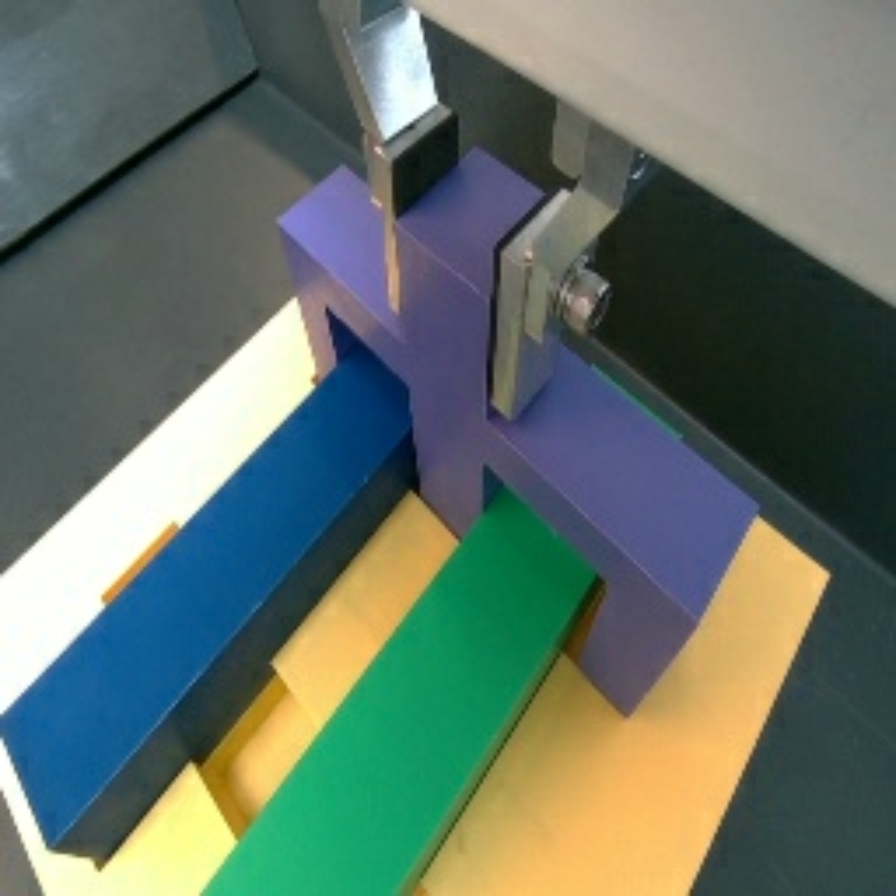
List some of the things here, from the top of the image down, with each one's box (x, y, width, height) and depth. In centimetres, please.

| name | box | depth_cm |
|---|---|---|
| wooden board | [0, 301, 315, 409] | 20.5 |
| blue block | [0, 346, 416, 515] | 16.2 |
| green block | [206, 494, 389, 402] | 14.5 |
| wooden board | [203, 494, 252, 339] | 18.8 |
| wooden board | [424, 522, 402, 374] | 16.6 |

